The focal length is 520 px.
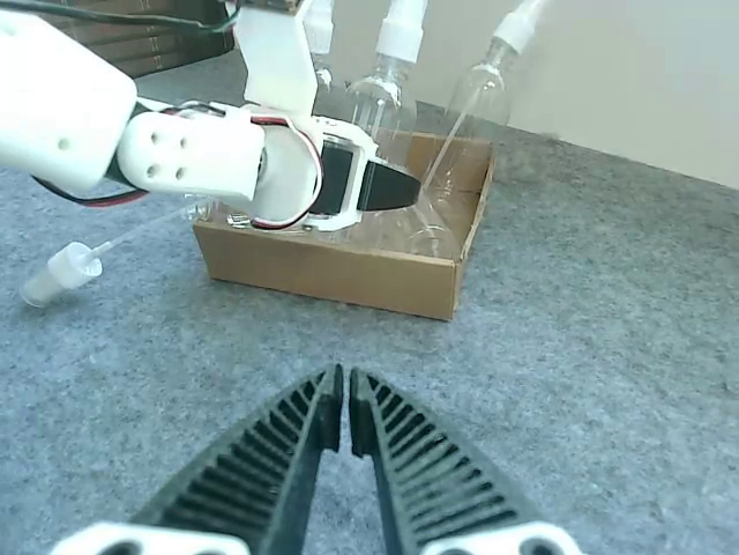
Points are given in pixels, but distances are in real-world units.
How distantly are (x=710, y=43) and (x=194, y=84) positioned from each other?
19.71 inches

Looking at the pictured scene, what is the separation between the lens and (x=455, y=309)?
0.29 meters

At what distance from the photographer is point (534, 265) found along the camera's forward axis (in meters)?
0.32

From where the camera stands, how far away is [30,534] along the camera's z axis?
0.20 metres

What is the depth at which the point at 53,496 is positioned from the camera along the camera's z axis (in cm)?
20.9

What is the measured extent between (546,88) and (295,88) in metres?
0.29

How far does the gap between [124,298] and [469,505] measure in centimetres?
27.4

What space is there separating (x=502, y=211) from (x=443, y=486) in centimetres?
30.4

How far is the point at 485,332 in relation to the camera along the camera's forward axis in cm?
27.8

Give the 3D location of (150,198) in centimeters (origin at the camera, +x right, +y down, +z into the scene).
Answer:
(-17.4, -6.0, 39.3)

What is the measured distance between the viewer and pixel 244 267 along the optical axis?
298mm

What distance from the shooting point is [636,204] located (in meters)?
0.37

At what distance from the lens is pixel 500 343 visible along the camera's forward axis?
272 mm

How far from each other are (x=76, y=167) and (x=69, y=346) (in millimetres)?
149

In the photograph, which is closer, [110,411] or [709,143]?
[110,411]

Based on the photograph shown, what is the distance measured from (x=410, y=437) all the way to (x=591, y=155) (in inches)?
15.59

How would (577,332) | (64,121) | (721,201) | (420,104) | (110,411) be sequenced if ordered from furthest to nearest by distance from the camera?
1. (420,104)
2. (721,201)
3. (577,332)
4. (110,411)
5. (64,121)

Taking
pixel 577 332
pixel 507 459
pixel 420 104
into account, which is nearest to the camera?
pixel 507 459

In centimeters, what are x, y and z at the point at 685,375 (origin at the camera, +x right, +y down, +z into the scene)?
(14.7, 4.7, 25.3)

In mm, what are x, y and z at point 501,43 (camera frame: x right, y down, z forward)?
(72, -141, 315)

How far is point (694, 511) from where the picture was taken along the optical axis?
0.20 m
